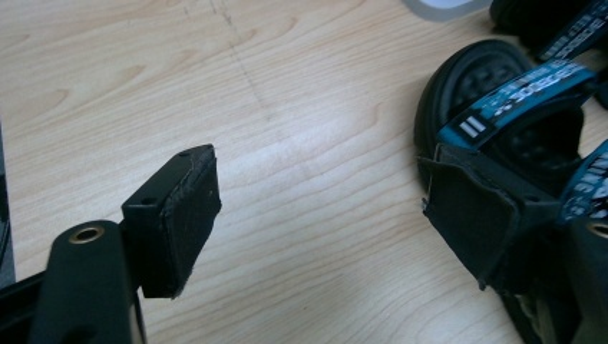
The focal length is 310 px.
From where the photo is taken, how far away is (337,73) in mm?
217

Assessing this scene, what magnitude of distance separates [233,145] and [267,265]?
7.5cm

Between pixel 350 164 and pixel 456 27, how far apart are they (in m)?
0.149

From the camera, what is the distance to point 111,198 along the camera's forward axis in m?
0.174

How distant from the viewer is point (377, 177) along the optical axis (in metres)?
0.185

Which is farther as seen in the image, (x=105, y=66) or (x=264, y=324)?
(x=105, y=66)

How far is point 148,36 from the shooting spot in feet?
0.739

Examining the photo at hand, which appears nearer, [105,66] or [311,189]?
[311,189]

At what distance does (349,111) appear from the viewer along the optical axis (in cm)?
20.4

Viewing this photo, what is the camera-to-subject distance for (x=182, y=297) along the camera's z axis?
0.155 metres

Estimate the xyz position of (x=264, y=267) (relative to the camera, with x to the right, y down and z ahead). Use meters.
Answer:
(-0.021, 0.049, 0.162)

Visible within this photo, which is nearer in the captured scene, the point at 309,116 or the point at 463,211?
the point at 463,211

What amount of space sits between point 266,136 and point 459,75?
11.8 cm

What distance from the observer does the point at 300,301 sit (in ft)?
0.511

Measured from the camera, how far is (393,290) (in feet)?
0.523

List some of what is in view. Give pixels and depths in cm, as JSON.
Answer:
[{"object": "upright sandal", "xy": [504, 121], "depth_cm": 14.0}]

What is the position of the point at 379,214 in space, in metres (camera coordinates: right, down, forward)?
(0.042, 0.024, 0.176)

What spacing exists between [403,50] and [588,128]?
0.132 m
